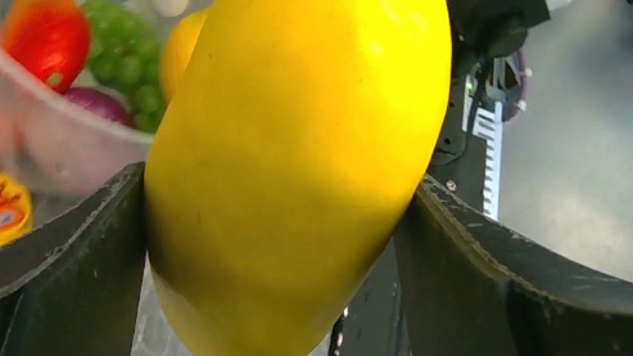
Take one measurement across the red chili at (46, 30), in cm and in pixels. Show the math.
True size ≈ 5.1 cm
Opposite edges: (15, 5), (85, 62)
Apparent size = √((85 − 15)² + (62 − 5)²) = 90 px
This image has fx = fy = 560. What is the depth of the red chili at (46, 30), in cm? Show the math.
Distance = focal length × true size ÷ apparent size = 560 × 5.1 ÷ 90 = 31.7 cm
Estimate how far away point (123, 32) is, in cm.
37.7
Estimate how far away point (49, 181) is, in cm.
34.8
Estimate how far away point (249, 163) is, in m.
0.105
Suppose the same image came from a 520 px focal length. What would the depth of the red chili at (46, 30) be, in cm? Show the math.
Distance = focal length × true size ÷ apparent size = 520 × 5.1 ÷ 90 = 29.5 cm
